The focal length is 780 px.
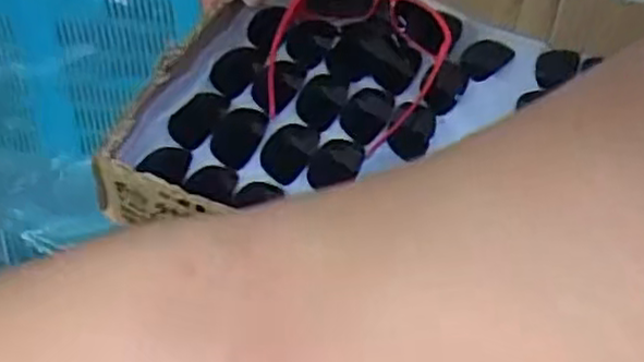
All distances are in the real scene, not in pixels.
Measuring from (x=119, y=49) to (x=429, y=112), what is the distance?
60.0 centimetres

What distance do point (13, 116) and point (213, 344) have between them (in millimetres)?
972

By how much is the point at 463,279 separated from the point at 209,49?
42.2 centimetres

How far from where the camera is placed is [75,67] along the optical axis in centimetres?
107.4

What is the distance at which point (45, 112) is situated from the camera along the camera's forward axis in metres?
1.11

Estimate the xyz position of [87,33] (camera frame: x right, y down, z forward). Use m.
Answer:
(-0.305, -0.193, 1.031)

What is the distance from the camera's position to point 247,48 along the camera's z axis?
24.12 inches

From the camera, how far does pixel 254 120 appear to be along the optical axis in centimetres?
56.3

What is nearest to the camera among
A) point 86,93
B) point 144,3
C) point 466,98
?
point 466,98

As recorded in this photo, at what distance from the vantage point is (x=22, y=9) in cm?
102.4

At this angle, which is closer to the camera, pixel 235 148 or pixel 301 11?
pixel 235 148

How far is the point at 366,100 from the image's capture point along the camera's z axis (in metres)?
0.58

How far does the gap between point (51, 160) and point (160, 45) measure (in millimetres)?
240

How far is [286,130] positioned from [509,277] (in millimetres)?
367

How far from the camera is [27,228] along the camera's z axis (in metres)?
0.62

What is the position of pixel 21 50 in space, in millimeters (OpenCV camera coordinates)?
(-402, -175, 1066)

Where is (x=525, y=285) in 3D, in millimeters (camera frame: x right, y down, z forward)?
(52, 26, 196)

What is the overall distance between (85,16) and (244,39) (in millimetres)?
482

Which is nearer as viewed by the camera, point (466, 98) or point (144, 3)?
point (466, 98)

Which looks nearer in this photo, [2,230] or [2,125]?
[2,230]

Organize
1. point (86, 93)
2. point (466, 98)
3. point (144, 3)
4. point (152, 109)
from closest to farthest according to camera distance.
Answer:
point (152, 109) → point (466, 98) → point (144, 3) → point (86, 93)

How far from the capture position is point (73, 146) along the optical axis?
1.14 meters

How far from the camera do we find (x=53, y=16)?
3.357 ft
